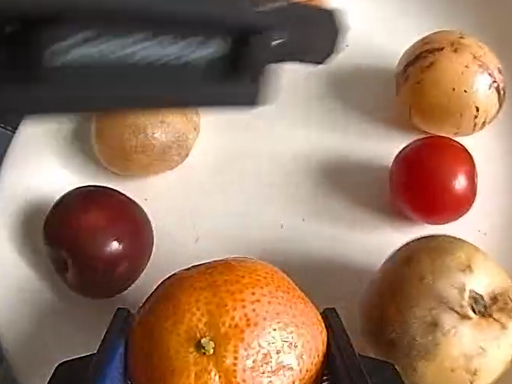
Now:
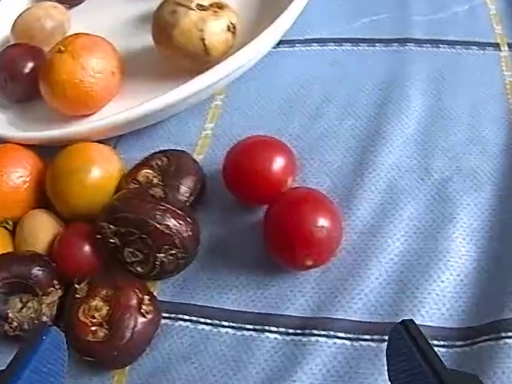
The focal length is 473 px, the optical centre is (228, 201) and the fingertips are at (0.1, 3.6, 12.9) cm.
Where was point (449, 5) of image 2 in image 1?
out of view
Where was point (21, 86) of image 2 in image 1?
[93, 277]
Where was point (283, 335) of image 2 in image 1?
out of view
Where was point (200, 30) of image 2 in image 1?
[472, 373]
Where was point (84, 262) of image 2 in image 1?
out of view
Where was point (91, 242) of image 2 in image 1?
out of view
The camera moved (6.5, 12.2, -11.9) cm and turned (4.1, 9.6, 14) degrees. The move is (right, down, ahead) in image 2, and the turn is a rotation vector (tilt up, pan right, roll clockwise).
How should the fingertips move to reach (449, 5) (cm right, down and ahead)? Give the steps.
Same point in image 1: out of view, so can't triangulate
Depth ≈ 25.2 cm
Right of the camera ≈ 13.7 cm
Down from the camera ≈ -12.1 cm
From the fingertips = (right, down, depth) − fingertips = (13.7, -12.1, 25.2) − (0.1, 3.6, 12.9) = (13.6, -15.7, 12.3) cm
Would the fingertips close on that exact spot? no
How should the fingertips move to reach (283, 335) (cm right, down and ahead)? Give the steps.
Same point in image 1: out of view, so can't triangulate
Depth ≈ 17.7 cm
Right of the camera ≈ 2.1 cm
Down from the camera ≈ 5.2 cm
From the fingertips = (right, down, depth) − fingertips = (2.1, 5.2, 17.7) − (0.1, 3.6, 12.9) = (2.0, 1.6, 4.8) cm
Would the fingertips close on that exact spot? no
